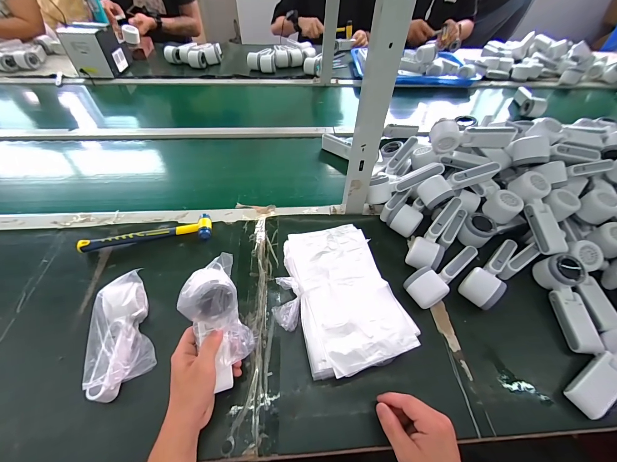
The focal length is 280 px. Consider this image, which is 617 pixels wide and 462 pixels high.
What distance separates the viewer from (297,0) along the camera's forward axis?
134.7cm

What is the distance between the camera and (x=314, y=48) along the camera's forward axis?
3.759ft

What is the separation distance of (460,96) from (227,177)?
1.048m

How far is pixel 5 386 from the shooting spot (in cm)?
39.5

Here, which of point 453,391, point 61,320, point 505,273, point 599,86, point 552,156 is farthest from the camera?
point 599,86

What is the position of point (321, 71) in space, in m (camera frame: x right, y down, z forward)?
(0.050, -0.600, 1.041)

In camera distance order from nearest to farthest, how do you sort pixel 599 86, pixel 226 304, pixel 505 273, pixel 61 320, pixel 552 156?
pixel 226 304 → pixel 61 320 → pixel 505 273 → pixel 552 156 → pixel 599 86

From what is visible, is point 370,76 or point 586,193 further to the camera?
point 586,193

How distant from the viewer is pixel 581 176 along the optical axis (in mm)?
613

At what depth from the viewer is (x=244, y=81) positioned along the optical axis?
103.5 centimetres

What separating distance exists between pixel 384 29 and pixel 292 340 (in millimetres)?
459

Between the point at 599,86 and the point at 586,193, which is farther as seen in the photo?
the point at 599,86

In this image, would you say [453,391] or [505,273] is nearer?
[453,391]

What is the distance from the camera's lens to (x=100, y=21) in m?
1.030

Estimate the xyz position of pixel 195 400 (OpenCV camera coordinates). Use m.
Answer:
(-0.135, 0.203, 0.331)

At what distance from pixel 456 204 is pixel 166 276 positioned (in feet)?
1.902

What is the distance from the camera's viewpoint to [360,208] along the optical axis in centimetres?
59.8

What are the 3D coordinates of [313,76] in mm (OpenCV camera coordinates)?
(20, -602, 1075)

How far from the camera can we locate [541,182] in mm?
541

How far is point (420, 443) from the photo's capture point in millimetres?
327

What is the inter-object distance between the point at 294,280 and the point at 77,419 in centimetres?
35.0

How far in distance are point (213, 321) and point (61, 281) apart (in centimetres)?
35.3

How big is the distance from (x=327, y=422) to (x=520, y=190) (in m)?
0.552
